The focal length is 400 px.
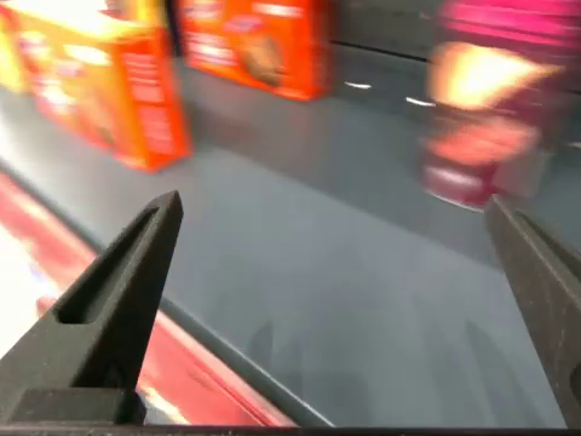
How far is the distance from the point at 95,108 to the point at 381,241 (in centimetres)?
24.5

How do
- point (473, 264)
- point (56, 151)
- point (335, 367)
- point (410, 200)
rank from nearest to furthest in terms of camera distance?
point (335, 367)
point (473, 264)
point (410, 200)
point (56, 151)

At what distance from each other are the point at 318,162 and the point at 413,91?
145 mm

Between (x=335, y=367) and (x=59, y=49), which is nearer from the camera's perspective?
(x=335, y=367)

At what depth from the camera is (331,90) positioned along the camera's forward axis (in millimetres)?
449

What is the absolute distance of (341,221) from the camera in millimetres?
271

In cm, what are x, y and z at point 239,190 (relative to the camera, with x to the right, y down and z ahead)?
(-3.8, -2.0, 30.0)

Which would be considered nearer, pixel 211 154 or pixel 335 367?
pixel 335 367

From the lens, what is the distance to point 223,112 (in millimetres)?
408

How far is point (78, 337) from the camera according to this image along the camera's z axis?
7.4 centimetres

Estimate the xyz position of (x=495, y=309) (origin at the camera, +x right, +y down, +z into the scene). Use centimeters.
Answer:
(11.5, 5.1, 21.6)

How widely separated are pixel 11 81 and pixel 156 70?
0.273 meters

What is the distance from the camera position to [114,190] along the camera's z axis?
0.301 metres

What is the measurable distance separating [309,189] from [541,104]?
16.5cm

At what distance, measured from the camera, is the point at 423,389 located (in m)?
0.183

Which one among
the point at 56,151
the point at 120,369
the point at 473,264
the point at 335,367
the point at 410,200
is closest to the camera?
the point at 120,369

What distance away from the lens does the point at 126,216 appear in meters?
0.278

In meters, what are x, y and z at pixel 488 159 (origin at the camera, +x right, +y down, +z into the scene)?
(0.140, -0.041, 0.272)

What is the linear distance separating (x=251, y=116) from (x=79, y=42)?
0.523 ft

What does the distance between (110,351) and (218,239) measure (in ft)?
0.597

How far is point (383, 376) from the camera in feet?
0.617

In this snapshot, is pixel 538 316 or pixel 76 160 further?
pixel 76 160

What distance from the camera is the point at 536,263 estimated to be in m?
0.094
